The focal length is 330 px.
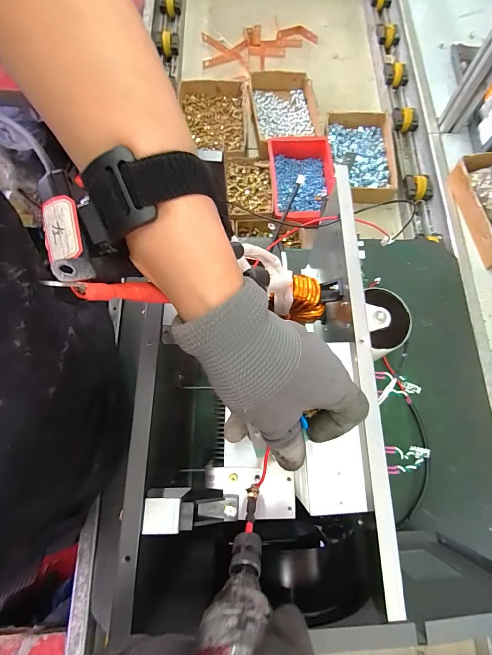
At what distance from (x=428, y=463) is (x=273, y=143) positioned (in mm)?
710

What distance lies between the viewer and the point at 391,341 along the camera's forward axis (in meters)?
0.36

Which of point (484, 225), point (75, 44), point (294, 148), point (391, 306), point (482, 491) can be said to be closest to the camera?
point (75, 44)

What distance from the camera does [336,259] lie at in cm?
59.1

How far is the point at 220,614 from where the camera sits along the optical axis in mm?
153

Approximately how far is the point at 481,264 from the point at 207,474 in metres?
0.62

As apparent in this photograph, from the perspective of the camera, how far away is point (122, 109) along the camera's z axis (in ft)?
0.51

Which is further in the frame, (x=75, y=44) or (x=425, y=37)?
(x=425, y=37)

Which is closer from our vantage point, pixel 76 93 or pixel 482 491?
pixel 76 93

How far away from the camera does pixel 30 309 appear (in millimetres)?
221

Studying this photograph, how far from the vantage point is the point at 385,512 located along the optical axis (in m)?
0.26

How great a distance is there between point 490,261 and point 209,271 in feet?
2.07

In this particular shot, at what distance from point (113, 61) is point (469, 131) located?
0.86m

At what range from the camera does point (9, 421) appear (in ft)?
0.64

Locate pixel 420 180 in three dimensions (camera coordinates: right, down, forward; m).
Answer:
(0.384, -0.314, 0.686)

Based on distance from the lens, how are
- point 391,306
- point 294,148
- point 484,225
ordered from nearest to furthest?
point 391,306 < point 484,225 < point 294,148

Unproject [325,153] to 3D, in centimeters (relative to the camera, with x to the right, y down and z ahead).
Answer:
(18.7, -38.9, 73.8)

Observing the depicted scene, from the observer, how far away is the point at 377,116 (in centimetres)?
76.9

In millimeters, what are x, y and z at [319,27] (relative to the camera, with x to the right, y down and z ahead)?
(218, -839, 939)

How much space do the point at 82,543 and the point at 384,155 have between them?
92.9cm

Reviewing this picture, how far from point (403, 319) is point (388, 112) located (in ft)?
2.16

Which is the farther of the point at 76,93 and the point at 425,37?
the point at 425,37

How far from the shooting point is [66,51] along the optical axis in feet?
0.50
